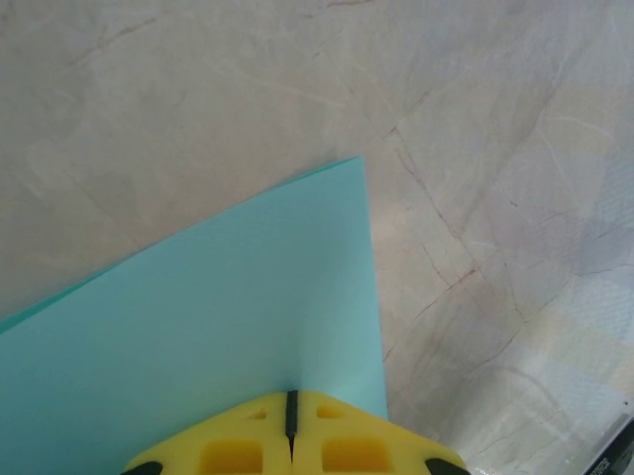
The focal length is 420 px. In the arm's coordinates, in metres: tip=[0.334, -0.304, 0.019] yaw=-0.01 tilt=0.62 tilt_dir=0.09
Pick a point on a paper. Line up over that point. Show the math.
Paper: pixel (219, 307)
Spot straight below the gripper: (288, 411)
Error right in the picture ≈ -0.015 m
Error up in the picture ≈ 0.032 m
Picture right, in the arm's axes = (cos(yaw), sin(yaw)) = (cos(-0.01), sin(-0.01)) = (1.000, -0.010)
Picture up, in the arm's axes = (-sin(yaw), cos(yaw)) = (0.010, 1.000)
Move = error right × picture right + error up × picture up = -0.015 × (1.000, -0.010) + 0.032 × (0.010, 1.000) = (-0.015, 0.032) m
Goal = tip + move = (0.334, -0.304) + (-0.015, 0.032) = (0.319, -0.272) m
Distance to move = √((-0.015)² + 0.032²) = 0.035 m
Lined up before the move (within 0.02 m)? 0.035 ≥ 0.02, so no
